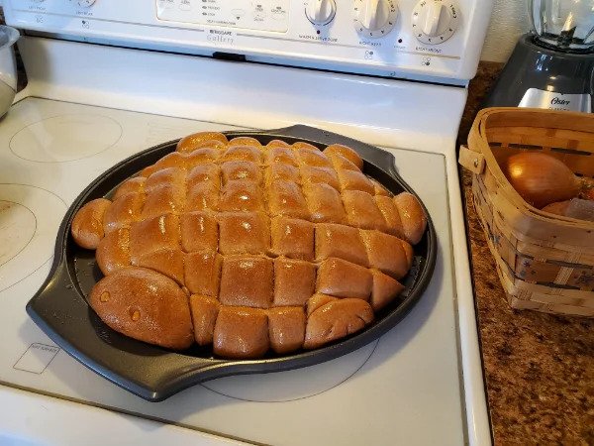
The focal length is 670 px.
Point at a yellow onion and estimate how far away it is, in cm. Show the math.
Position in the image: (541, 178)
Opposite edges: (503, 164), (578, 191)
Size in pixels = √((578 - 503)² + (191 - 164)²) = 80 px
Real size ≈ 8.4 cm
Depth = focal length × real size / size in pixels = 670 × 8.4 / 80 = 70.3 cm
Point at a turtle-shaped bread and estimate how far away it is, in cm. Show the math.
Position in the image: (249, 248)
Opposite edges: (80, 245), (422, 233)
Size in pixels = √((422 - 80)² + (245 - 233)²) = 342 px
Real size ≈ 33.5 cm
Depth = focal length × real size / size in pixels = 670 × 33.5 / 342 = 65.6 cm
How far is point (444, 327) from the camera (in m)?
0.664
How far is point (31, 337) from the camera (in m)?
0.633
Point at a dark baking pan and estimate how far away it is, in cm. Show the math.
Position in the image: (196, 361)
Opposite edges: (42, 328), (434, 233)
Size in pixels = √((434 - 42)² + (328 - 233)²) = 403 px
Real size ≈ 36.7 cm
Depth = focal length × real size / size in pixels = 670 × 36.7 / 403 = 61.0 cm
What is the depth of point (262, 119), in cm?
98.7
